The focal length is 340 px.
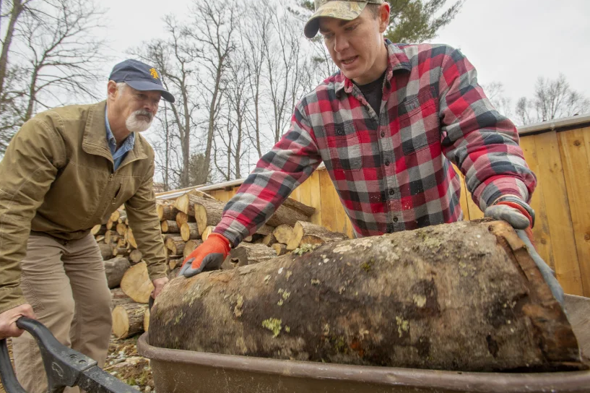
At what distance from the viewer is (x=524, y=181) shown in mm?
1014

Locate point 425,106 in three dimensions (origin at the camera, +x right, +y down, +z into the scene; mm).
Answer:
(577, -397, 1483)

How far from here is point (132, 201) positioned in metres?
2.44

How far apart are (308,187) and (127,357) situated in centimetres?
264

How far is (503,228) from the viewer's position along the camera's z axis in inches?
29.4

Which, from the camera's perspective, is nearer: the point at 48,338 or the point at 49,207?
the point at 48,338

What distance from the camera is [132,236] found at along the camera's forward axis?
448cm

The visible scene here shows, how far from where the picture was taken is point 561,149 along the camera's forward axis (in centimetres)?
289

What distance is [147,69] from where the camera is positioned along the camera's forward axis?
2.26 metres

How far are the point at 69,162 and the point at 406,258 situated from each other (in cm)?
191

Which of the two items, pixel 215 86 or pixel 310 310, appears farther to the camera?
pixel 215 86

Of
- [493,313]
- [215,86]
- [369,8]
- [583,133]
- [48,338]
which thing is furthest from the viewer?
[215,86]

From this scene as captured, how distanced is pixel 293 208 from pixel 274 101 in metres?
12.0

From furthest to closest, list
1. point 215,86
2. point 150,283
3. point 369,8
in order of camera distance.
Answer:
point 215,86, point 150,283, point 369,8

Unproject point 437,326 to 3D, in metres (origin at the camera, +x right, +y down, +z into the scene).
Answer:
(0.30, 0.28, 0.73)

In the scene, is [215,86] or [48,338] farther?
[215,86]

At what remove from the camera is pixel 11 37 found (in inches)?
402

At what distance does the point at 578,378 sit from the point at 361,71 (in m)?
1.28

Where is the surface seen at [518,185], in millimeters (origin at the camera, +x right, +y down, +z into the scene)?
(645, -33, 975)

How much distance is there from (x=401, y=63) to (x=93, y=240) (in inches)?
90.6

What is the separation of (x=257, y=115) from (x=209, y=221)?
12.1 metres

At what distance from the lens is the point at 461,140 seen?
132 centimetres

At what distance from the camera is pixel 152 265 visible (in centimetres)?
240
